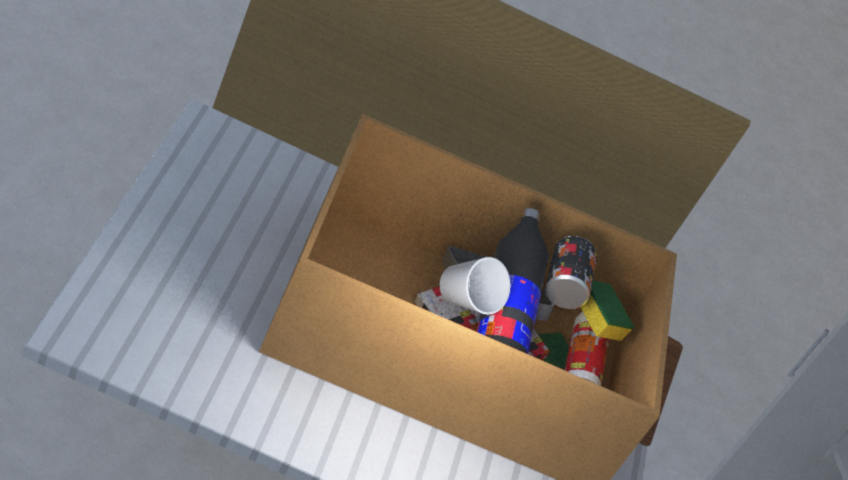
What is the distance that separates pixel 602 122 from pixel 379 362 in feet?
2.961

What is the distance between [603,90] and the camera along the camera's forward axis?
2.878 m

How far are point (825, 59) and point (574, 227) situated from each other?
327.9 cm

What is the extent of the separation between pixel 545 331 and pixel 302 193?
504mm

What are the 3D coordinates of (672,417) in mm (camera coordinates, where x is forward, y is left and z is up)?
(3773, -651, -465)

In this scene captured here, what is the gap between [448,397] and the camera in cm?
227.7

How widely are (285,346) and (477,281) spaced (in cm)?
32.7

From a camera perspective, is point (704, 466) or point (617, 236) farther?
point (704, 466)

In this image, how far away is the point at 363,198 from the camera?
2.567m

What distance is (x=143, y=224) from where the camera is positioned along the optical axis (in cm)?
240.7

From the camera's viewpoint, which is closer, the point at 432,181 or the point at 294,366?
the point at 294,366

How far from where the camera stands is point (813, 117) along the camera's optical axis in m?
5.127

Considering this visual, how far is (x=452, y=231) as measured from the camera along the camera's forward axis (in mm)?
2572

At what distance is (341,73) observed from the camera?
118.20 inches

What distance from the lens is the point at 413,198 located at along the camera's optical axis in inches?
100.15

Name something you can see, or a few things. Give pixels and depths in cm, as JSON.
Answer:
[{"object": "cup", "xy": [476, 285], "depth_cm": 233.4}]

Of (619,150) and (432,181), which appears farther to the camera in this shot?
(619,150)

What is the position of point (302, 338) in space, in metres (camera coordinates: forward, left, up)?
(2.262, 0.191, -0.155)
